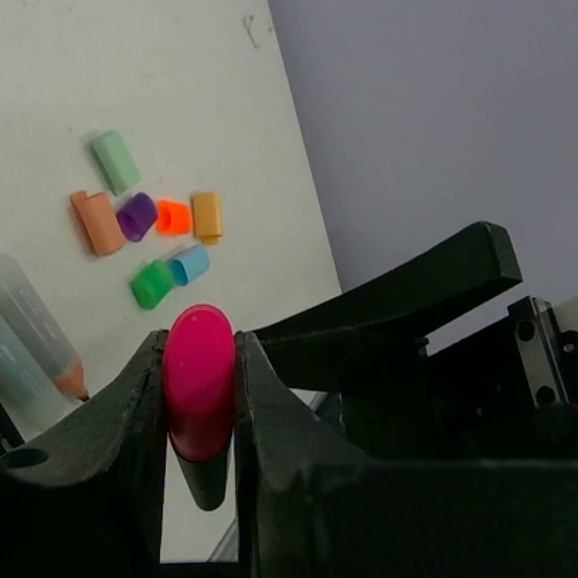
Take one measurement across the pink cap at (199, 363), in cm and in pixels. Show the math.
Real size ≈ 3.4 cm
Opposite edges: (199, 305), (199, 461)
Size in pixels = 461 − 305 = 156 px
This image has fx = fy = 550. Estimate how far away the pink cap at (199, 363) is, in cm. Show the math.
Depth = focal length × real size / size in pixels = 550 × 3.4 / 156 = 12.0 cm
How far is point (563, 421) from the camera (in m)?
0.146
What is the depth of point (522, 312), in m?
0.172
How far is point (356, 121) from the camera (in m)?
0.790
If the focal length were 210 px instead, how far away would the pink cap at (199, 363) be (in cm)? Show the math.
Depth = focal length × real size / size in pixels = 210 × 3.4 / 156 = 4.6 cm
